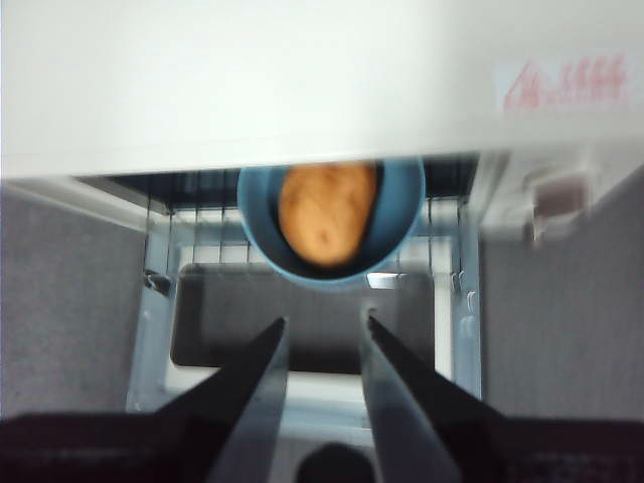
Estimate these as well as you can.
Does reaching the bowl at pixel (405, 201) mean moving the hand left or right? The answer is right.
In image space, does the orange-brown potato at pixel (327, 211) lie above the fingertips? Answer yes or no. Yes.
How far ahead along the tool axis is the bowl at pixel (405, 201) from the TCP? 173 mm or so.
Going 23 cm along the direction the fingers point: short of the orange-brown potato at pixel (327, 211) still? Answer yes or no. No
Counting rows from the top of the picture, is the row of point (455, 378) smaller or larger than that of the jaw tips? The row number is larger for point (455, 378).
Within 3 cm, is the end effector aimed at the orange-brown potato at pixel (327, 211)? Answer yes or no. Yes
